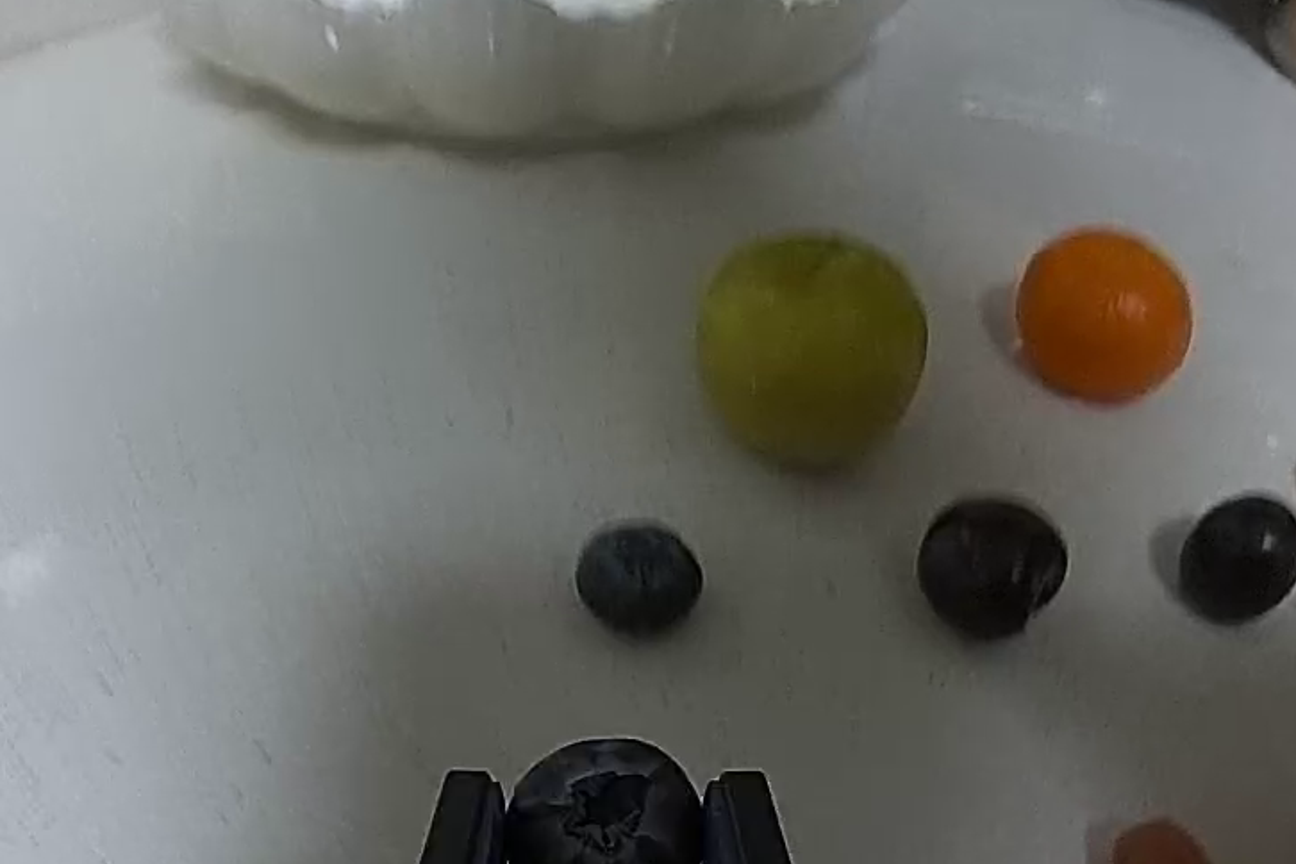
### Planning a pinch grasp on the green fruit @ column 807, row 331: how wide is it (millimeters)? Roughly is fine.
46 millimeters

